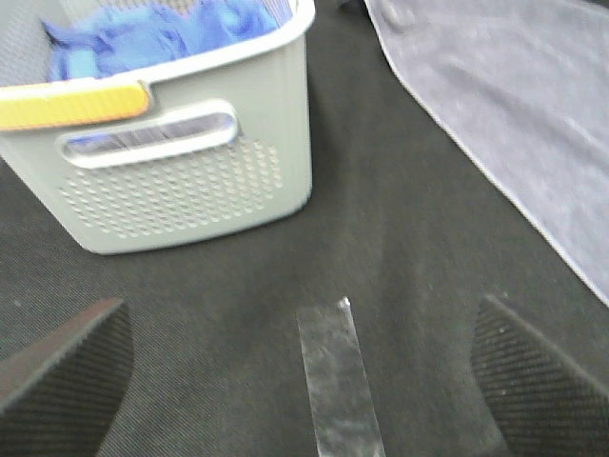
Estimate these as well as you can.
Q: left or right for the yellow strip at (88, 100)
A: Left.
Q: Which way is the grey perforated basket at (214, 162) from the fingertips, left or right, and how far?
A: 6.4 centimetres left or so.
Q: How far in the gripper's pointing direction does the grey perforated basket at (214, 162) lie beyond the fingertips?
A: About 25.0 centimetres.
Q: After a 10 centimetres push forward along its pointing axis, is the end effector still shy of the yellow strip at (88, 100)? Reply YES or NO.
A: YES
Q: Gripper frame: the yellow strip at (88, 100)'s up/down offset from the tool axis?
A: Estimate: 3.2 centimetres up.
